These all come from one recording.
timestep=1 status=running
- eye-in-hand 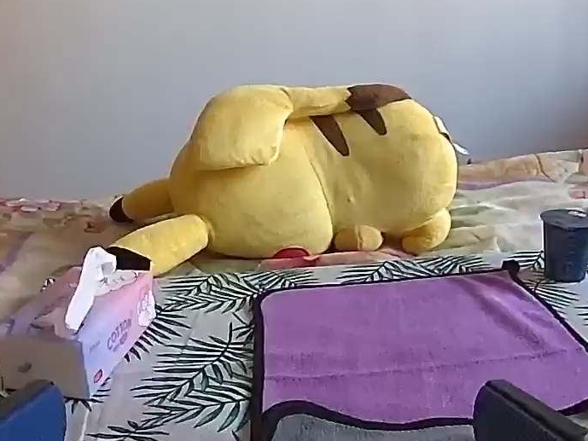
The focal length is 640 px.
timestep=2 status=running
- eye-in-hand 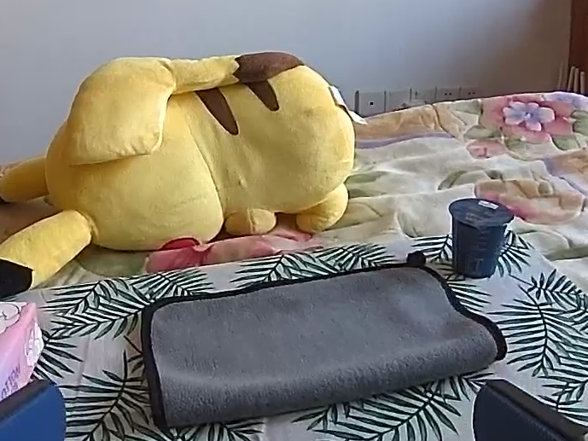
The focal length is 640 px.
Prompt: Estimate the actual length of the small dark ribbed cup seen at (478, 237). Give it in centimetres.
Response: roughly 8.1cm

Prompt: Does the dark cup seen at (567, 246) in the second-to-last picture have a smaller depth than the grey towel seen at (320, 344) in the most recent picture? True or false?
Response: false

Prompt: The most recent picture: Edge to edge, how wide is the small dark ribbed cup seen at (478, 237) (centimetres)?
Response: roughly 5.8cm

